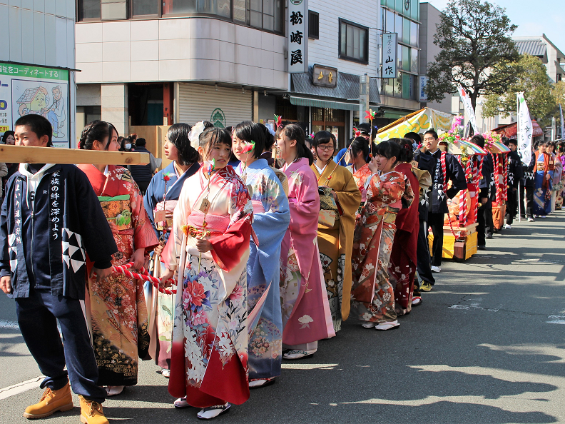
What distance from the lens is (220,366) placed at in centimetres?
333

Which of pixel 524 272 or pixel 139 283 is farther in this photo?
pixel 524 272

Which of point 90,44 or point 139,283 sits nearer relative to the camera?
point 139,283

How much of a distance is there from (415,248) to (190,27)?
11.4m

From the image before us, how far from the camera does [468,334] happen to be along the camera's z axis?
5.13 meters

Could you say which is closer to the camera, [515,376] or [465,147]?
[515,376]

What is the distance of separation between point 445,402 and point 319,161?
7.94ft

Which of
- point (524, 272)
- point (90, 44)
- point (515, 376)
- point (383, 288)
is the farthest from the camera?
point (90, 44)

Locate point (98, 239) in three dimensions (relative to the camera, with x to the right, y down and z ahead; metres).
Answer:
(-1.08, 0.16, 3.26)

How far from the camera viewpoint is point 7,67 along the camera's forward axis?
822 cm

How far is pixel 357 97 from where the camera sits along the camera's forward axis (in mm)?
22813

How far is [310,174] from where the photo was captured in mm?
4508

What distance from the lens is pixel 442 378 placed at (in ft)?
13.5

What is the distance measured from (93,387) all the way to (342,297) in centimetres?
252

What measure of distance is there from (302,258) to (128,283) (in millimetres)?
1406

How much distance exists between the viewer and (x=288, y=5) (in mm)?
17625

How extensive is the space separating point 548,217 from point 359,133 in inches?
418

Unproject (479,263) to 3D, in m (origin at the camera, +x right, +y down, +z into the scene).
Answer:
(3.06, 0.79, 8.59)

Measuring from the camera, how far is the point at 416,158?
7336mm

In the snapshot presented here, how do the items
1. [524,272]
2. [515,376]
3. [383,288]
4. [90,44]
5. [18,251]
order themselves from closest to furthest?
[18,251], [515,376], [383,288], [524,272], [90,44]

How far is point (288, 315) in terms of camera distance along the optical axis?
14.7ft

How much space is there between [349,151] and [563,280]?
3.70m

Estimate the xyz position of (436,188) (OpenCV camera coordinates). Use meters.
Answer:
(2.13, -0.33, 7.63)
